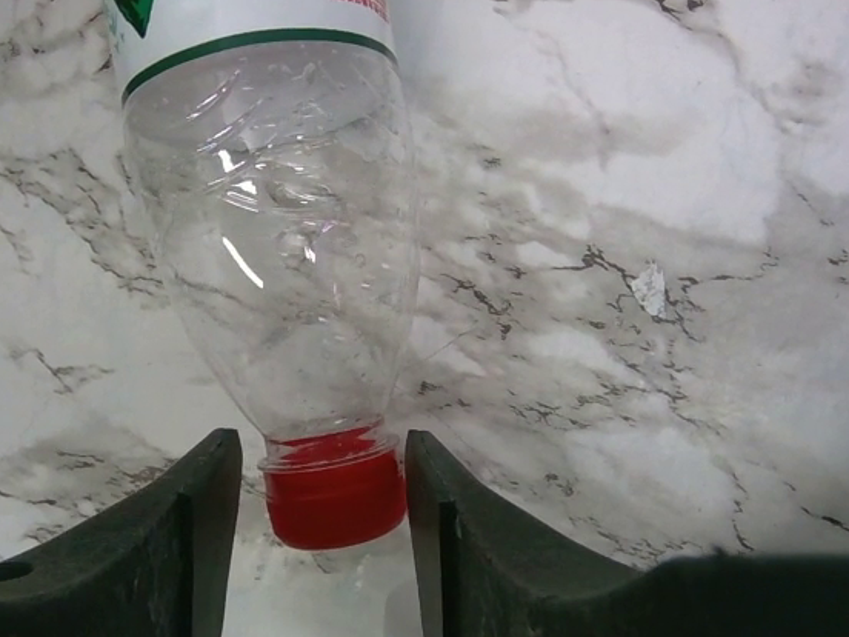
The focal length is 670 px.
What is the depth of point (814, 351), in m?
0.166
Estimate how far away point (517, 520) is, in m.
0.094
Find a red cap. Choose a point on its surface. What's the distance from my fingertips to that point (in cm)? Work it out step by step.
Where the fingertips would meet: at (318, 442), depth ≈ 14.9 cm
Red cap: at (337, 500), depth ≈ 14.6 cm
Ahead = object depth − fingertip depth = 14.6 − 14.9 = -0.3 cm
Right of the fingertips ≈ 0.4 cm
Down from the fingertips ≈ 1.3 cm
Straight-line distance = √(ahead² + right² + down²) = √((-0.3)² + 0.4² + 1.3²) = 1.4 cm
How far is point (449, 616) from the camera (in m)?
0.099
